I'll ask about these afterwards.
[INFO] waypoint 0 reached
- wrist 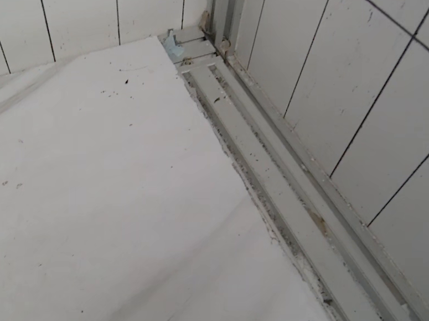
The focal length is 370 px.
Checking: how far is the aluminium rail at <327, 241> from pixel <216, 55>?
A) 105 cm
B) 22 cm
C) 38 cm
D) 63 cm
B)

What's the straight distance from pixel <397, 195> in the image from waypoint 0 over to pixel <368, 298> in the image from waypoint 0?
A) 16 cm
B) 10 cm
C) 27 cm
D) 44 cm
B)

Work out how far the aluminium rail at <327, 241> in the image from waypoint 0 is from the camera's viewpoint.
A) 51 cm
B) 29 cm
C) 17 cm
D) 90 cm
B)

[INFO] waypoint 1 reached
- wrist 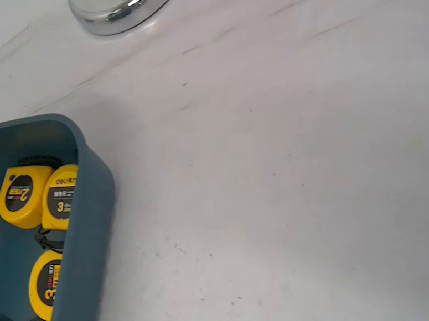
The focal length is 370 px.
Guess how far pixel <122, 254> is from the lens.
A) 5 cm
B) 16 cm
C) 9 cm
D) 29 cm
D)

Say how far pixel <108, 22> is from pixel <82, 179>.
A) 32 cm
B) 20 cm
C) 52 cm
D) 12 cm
B)

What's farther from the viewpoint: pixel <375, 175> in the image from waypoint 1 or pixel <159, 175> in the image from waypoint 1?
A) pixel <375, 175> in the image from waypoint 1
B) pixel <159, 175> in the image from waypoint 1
B)

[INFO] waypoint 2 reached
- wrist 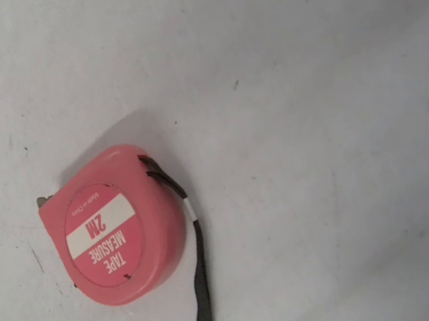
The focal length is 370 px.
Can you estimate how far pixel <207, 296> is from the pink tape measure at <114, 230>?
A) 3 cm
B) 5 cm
B)

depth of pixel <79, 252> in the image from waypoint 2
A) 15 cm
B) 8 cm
A)

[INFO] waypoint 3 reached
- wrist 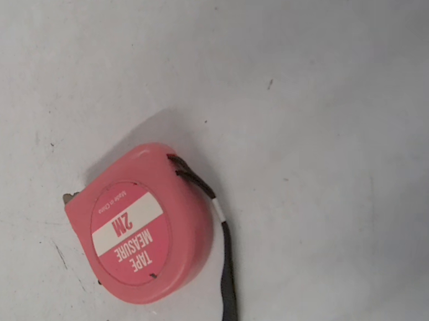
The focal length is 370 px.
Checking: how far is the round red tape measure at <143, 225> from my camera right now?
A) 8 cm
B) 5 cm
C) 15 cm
C)

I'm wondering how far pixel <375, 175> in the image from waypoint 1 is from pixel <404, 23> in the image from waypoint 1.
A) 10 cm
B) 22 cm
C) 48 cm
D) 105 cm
A)

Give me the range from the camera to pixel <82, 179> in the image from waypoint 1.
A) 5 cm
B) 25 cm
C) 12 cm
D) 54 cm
B)

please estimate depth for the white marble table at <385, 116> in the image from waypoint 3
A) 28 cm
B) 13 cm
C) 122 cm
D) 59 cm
B)

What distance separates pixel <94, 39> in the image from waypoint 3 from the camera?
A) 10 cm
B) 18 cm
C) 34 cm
B)

